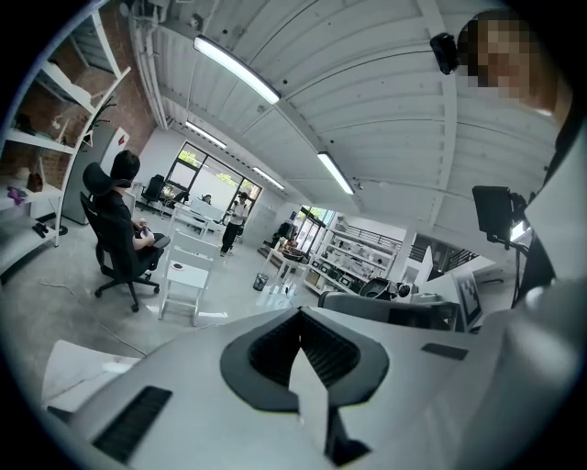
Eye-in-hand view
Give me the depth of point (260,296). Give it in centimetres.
225.6 centimetres
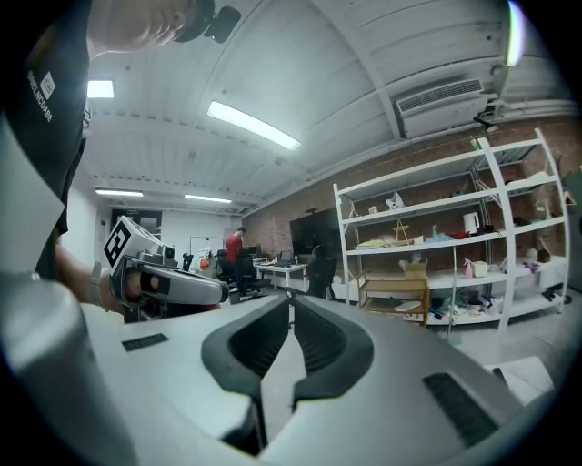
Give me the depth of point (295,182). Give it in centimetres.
349.6 centimetres
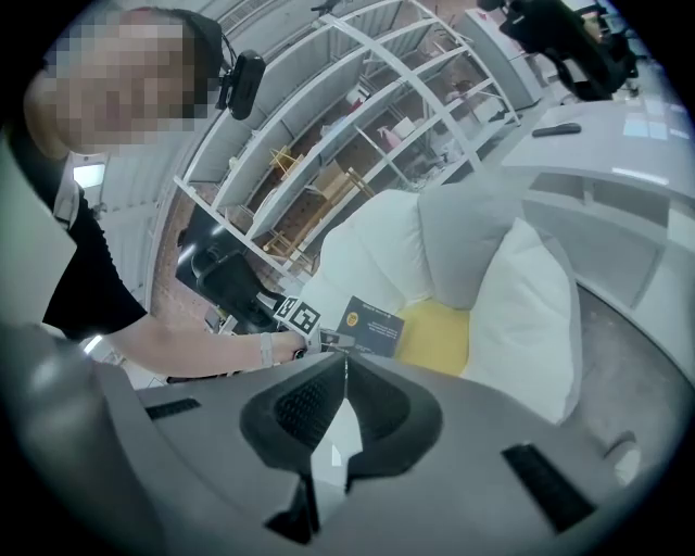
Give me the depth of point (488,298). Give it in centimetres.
27.5 centimetres
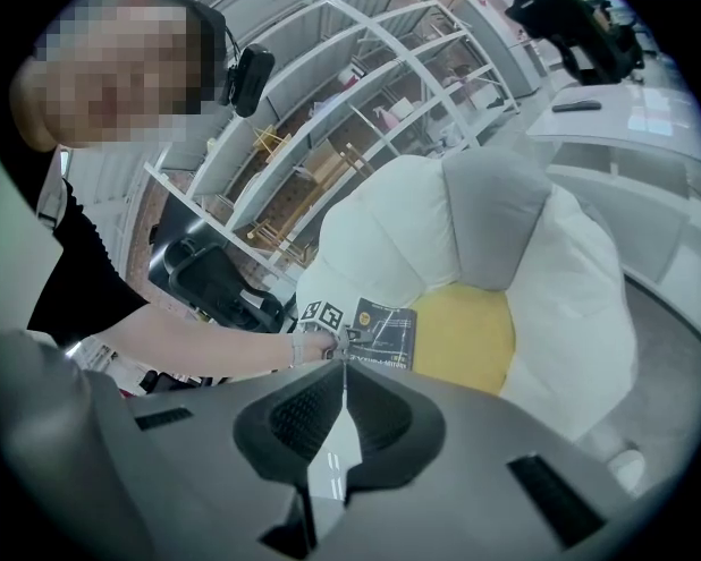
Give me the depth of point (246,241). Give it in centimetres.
173.3 centimetres
